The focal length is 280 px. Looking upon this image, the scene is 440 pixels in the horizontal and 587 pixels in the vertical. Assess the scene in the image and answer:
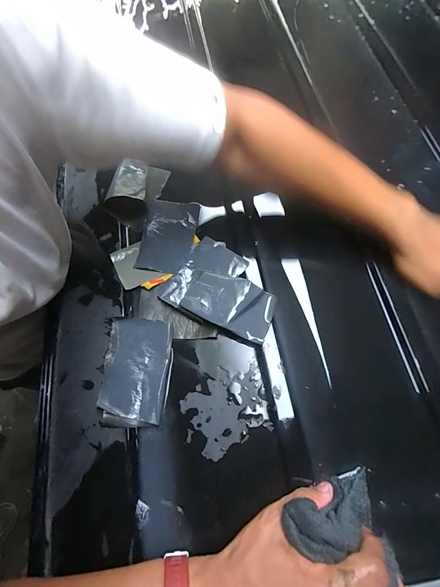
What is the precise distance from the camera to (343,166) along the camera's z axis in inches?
12.08

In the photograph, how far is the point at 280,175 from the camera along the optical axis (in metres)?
0.318

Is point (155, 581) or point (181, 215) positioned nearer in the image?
point (155, 581)

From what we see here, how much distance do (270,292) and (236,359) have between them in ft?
0.323

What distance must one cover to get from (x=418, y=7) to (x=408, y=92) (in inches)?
11.72

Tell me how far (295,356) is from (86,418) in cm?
25.6

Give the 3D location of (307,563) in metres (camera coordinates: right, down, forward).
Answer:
(0.069, 0.212, 0.219)

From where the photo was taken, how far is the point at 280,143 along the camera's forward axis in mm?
296

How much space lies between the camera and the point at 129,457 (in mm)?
302

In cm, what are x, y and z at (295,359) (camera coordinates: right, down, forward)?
(9.3, 8.1, 34.3)

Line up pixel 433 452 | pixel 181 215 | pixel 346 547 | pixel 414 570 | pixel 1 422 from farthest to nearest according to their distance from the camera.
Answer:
pixel 1 422 → pixel 181 215 → pixel 433 452 → pixel 414 570 → pixel 346 547

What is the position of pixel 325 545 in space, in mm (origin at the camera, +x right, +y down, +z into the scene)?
(84, 202, 223)

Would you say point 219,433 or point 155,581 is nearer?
point 155,581

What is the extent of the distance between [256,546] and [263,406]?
121 mm

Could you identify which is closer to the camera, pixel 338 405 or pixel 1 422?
pixel 338 405

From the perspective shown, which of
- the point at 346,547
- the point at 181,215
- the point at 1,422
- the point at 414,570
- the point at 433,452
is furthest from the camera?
the point at 1,422

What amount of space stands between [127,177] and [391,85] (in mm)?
491

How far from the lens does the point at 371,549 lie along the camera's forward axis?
22.3 centimetres

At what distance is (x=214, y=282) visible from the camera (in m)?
0.362

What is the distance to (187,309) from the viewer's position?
0.349 m

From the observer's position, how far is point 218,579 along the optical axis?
232mm

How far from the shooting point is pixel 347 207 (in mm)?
331

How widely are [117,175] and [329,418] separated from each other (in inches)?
17.15
